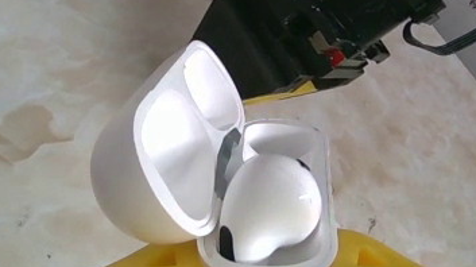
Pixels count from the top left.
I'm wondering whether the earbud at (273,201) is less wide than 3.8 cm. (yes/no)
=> Yes.
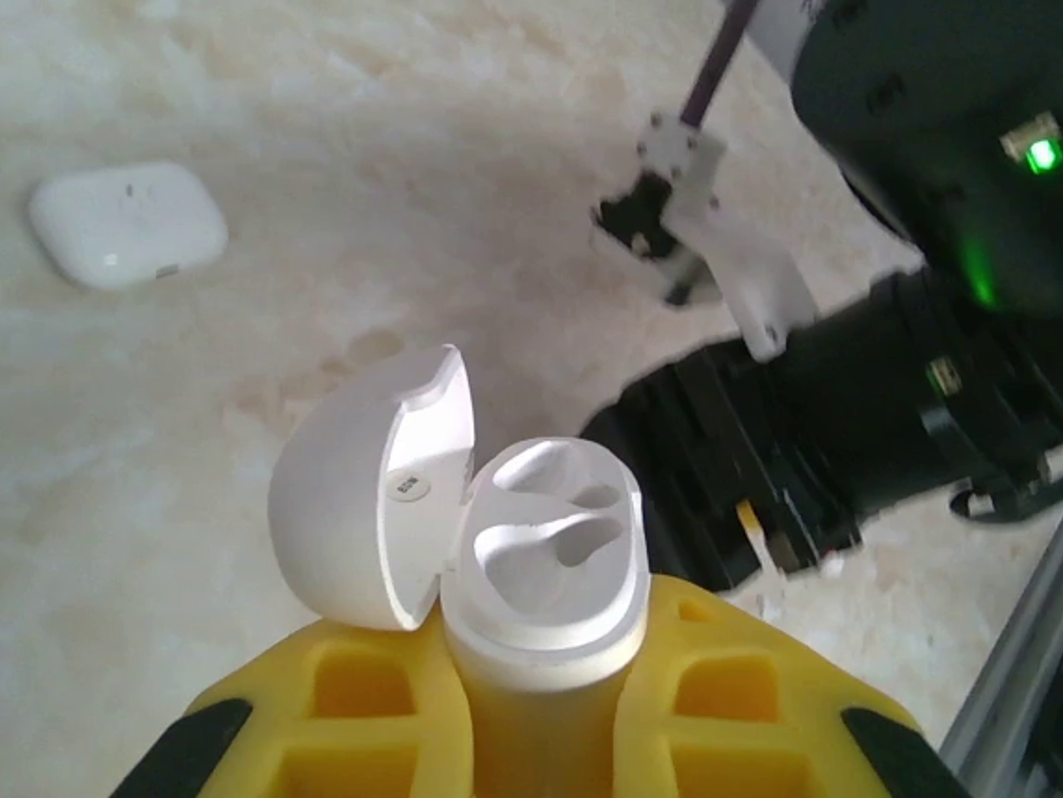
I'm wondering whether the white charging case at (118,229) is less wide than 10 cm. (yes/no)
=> Yes.
